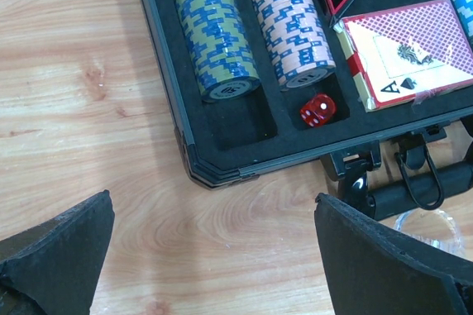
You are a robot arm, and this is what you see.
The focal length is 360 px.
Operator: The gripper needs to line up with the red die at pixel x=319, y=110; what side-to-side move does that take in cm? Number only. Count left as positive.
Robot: -6.9
